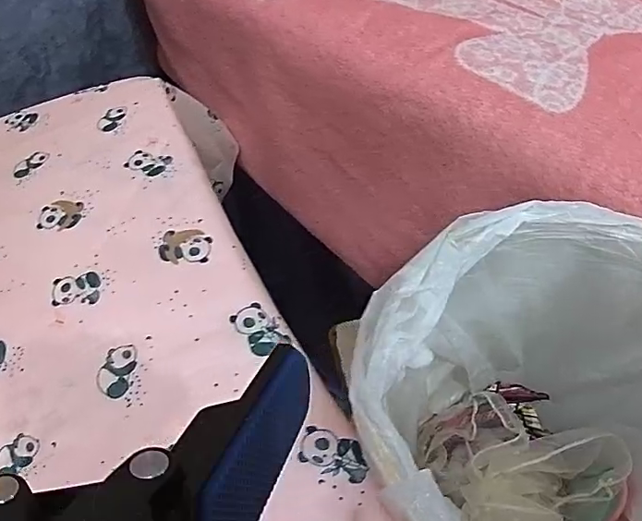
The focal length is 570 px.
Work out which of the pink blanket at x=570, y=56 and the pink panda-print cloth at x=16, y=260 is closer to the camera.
I'd say the pink panda-print cloth.

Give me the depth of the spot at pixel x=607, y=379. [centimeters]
The spot at pixel x=607, y=379 sits about 39.4 centimeters away.

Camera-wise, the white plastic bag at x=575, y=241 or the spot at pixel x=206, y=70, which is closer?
The white plastic bag at x=575, y=241, it seems.

